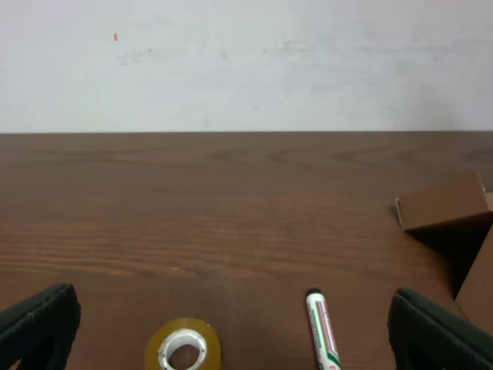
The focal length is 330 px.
> can u tell if the tape is left or right of gripper
Tell me briefly.
Looks like left.
> The marker at (315,301), left or right of the fingertips, and how much? Roughly is fine. Tell me briefly.
Maybe 0.07 metres right.
> From the wrist camera's point of view, how high or low is the tape relative to the gripper's aim? Roughly is fine. Tell me briefly.
0.14 metres down in the tool frame.
